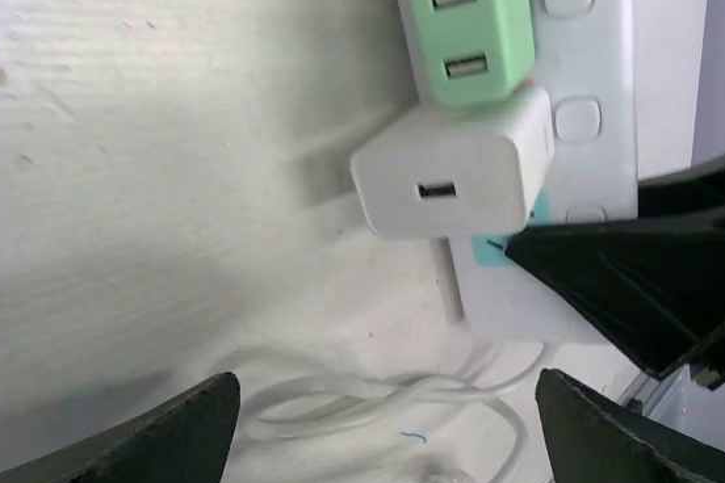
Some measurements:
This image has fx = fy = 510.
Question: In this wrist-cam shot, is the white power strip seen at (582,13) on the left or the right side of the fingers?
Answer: Pretty sure it's right.

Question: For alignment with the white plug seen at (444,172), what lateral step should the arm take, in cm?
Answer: That's 1.7 cm right.

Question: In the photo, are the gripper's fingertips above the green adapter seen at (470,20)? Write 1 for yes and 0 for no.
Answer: 0.

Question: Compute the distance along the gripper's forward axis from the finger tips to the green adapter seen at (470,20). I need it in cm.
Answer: That'd be 6.8 cm.

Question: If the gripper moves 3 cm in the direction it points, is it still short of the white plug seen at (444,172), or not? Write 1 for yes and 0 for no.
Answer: 1

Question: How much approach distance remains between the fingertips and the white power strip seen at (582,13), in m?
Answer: Approx. 0.096 m.

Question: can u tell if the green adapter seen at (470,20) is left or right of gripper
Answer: Right.

